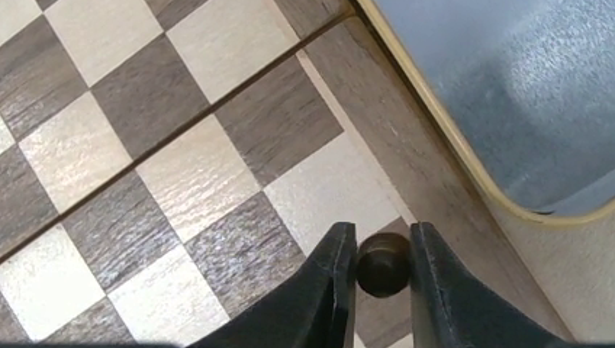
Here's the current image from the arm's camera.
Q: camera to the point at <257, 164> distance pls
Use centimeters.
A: 19.3 cm.
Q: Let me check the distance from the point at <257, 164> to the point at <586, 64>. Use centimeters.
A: 10.7 cm.
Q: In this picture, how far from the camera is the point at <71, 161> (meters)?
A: 0.209 m.
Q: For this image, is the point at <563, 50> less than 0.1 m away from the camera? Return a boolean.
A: False
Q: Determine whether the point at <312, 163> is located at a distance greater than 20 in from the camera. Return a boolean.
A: False
